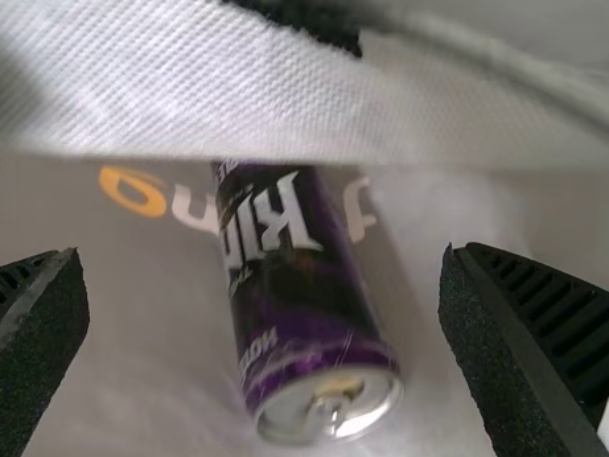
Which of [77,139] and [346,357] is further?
[346,357]

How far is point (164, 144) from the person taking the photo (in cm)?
10.6

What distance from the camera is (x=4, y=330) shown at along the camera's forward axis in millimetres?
84

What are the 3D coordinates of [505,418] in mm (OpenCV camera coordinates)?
(32, 30, 82)

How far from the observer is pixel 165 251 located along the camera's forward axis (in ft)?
0.860

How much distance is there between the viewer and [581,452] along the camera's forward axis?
0.203 ft

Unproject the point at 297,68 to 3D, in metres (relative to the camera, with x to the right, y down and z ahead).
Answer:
(-0.001, -0.029, 0.093)

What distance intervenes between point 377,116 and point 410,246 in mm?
201

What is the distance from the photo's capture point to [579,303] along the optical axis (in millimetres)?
89

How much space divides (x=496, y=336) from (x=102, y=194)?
241mm

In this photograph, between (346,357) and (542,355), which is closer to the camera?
(542,355)

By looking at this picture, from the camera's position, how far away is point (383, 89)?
9.7 centimetres

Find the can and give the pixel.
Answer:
[289,268]

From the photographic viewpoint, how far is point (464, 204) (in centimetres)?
30.1

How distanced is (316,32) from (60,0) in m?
0.044

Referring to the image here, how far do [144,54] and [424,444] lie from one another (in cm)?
21.2

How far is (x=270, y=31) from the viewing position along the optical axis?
0.088 m

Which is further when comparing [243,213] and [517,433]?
[243,213]
